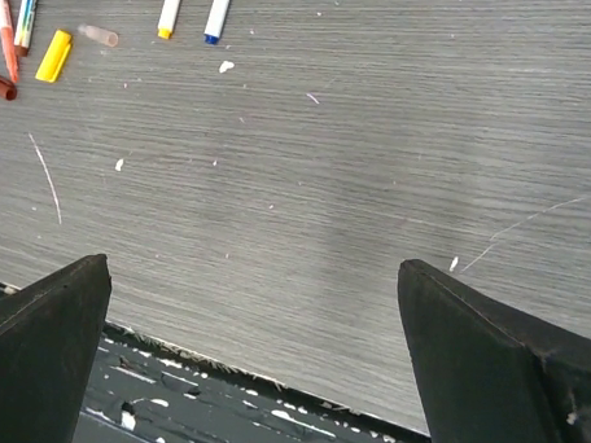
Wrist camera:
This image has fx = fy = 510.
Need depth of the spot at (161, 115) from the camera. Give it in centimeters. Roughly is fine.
35 cm.
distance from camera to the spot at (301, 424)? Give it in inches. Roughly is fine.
12 in.
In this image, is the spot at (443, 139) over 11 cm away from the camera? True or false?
True.
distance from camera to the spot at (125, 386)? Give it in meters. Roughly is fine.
0.36 m.
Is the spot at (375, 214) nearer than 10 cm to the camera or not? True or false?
False.
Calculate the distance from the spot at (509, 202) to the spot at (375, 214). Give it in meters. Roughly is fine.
0.07 m.
